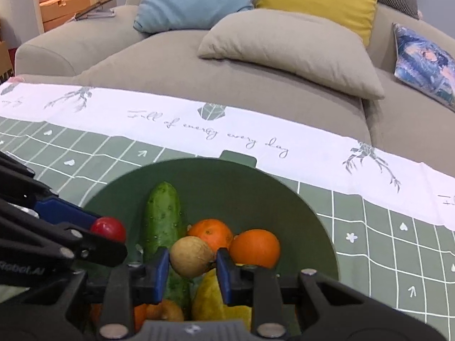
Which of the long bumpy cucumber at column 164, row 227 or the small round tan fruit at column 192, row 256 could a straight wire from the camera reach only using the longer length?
the long bumpy cucumber
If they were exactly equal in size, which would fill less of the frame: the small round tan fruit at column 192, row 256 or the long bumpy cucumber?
the long bumpy cucumber
